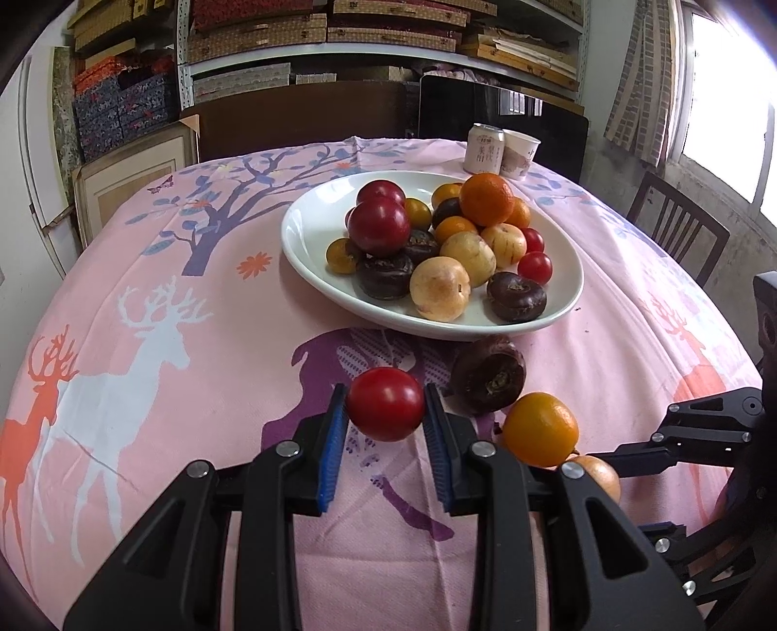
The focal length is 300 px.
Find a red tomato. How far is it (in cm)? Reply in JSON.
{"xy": [386, 404], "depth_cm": 10.4}
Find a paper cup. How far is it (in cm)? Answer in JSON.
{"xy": [520, 153], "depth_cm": 42.2}
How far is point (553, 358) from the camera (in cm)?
18.4
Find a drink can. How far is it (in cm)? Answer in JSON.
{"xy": [482, 148], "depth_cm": 41.8}
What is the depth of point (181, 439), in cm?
12.7
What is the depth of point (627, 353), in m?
0.185
